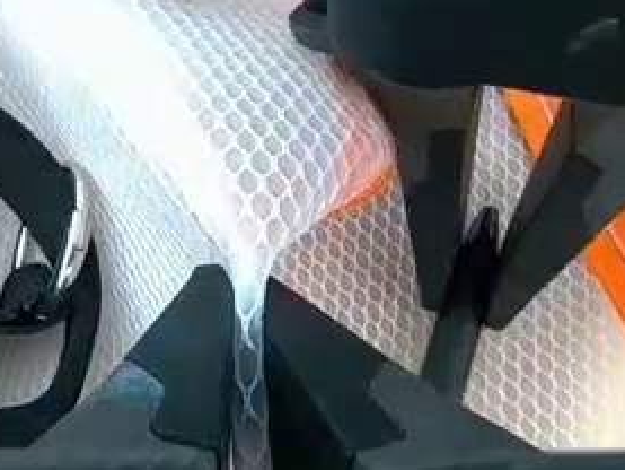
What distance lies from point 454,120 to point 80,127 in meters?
0.075

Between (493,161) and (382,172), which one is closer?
(382,172)

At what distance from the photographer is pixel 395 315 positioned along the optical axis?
17.8cm

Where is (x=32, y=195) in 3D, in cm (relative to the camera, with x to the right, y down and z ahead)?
(-6.7, -0.9, 16.7)

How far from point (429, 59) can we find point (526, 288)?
9.3 cm

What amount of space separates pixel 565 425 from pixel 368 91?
0.088m

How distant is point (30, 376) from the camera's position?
160 mm

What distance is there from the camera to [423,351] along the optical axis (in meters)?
0.176

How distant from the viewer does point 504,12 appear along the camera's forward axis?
6.5 centimetres

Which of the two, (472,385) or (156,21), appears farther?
(472,385)

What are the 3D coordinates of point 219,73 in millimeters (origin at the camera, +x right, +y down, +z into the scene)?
(-16, -28, 127)

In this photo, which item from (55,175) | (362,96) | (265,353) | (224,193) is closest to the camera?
(265,353)

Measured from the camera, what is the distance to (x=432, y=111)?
13.5cm

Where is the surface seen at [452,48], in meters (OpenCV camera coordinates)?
(0.013, -0.017, 0.070)

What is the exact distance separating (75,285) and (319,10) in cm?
8.2

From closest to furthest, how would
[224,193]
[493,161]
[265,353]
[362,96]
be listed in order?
1. [265,353]
2. [224,193]
3. [362,96]
4. [493,161]

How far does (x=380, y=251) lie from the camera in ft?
0.583

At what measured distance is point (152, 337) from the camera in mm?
79

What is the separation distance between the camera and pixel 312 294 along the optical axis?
16.9cm

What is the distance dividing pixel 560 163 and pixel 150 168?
71 millimetres

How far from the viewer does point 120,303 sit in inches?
6.12

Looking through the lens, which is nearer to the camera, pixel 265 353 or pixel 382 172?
pixel 265 353

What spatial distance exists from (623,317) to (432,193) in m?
0.060
